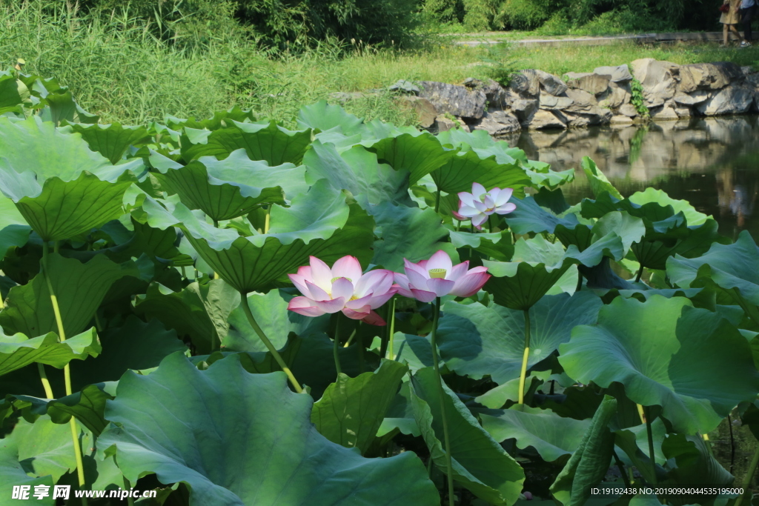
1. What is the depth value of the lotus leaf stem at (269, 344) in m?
I'd say 1.8 m.
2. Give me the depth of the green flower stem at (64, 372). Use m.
1.9 m, roughly.
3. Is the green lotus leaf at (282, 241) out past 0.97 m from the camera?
Yes
